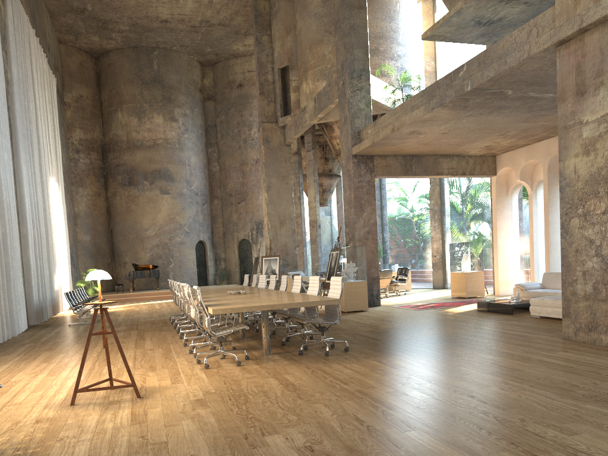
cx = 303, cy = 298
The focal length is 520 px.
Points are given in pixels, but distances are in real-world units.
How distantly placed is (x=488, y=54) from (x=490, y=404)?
6315 mm

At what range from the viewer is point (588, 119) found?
253 inches

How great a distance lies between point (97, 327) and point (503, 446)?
10742 mm

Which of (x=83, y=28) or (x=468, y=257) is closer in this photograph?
(x=83, y=28)

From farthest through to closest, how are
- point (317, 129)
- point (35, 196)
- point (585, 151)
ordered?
1. point (317, 129)
2. point (35, 196)
3. point (585, 151)

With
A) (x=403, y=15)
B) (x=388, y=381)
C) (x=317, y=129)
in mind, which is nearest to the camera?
(x=388, y=381)

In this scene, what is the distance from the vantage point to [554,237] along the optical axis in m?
12.7

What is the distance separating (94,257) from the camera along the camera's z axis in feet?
80.4

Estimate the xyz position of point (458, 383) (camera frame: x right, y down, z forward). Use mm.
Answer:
(1476, 817, 5000)

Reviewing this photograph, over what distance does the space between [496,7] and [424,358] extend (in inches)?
324

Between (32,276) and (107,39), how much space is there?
15114mm

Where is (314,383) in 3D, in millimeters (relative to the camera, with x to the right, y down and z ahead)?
(112, 871, 5330)

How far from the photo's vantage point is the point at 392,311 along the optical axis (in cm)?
1204

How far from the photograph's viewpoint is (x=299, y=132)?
17928 millimetres

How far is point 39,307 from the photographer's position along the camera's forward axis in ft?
44.0

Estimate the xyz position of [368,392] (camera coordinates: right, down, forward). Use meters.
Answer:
(0.60, 0.88, 4.88)

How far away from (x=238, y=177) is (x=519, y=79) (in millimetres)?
19662

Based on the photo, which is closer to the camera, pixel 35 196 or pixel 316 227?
pixel 35 196

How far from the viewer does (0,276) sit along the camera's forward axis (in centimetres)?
980

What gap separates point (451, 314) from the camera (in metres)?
10.7

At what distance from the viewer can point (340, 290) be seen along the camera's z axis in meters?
6.99

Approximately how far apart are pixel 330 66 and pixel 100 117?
14.0m

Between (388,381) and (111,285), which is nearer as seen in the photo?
(388,381)
